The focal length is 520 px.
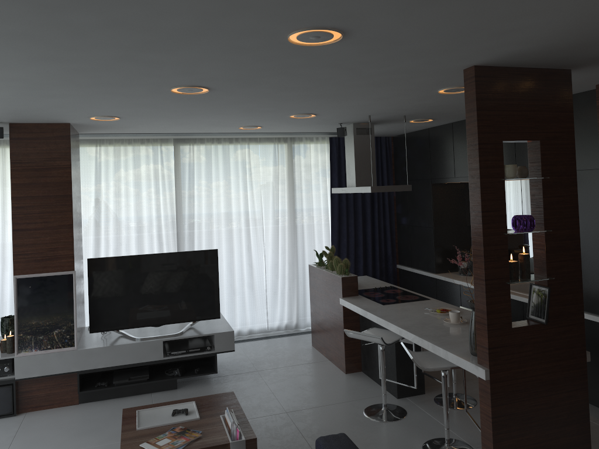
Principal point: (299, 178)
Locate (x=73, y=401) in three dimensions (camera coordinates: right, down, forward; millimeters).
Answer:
(-2035, 2013, 4651)

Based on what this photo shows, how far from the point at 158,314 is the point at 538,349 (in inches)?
135

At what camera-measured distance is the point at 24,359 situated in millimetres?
4493

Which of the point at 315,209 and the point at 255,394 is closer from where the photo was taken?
the point at 255,394

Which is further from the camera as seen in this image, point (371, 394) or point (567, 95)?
point (371, 394)

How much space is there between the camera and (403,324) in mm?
4085

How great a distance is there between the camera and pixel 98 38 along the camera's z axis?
2.26 metres

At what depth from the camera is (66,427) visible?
13.8 feet

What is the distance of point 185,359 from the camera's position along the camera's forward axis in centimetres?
490

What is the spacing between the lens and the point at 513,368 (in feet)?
10.1

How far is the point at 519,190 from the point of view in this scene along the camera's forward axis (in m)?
5.56

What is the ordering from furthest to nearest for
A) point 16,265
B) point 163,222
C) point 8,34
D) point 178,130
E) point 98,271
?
1. point 163,222
2. point 178,130
3. point 98,271
4. point 16,265
5. point 8,34

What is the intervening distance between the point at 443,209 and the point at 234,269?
2.73 metres

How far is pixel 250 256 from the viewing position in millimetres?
6638

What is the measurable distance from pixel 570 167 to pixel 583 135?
1120 millimetres

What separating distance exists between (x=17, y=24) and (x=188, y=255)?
340 cm

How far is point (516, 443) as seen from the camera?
306cm

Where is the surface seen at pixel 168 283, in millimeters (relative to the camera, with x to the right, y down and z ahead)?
(-1286, 1032, 5083)

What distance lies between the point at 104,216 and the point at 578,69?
518 cm

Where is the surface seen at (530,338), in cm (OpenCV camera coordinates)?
(139, 97, 312)

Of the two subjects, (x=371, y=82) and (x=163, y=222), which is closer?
(x=371, y=82)

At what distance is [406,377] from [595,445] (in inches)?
57.8

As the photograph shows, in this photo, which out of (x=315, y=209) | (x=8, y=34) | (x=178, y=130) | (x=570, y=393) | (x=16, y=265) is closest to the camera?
(x=8, y=34)
